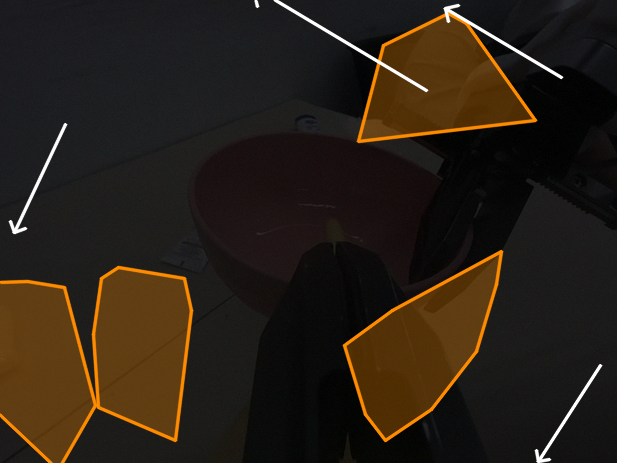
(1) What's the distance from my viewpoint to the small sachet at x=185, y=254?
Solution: 42.1 cm.
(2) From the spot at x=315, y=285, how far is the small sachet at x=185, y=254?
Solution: 37.7 cm.
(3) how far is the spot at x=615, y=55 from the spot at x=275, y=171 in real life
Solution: 15.2 cm.
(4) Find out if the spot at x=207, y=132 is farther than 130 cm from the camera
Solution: No.
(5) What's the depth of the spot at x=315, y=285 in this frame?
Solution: 7.0 cm.
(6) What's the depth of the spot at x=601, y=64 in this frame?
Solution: 13.4 cm.
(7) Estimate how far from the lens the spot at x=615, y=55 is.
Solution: 13.4 cm.
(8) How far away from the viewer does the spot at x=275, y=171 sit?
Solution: 20.9 cm.
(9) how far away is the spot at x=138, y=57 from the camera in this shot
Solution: 60.3 cm.
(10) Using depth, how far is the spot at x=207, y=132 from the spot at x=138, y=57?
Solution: 16.7 cm.
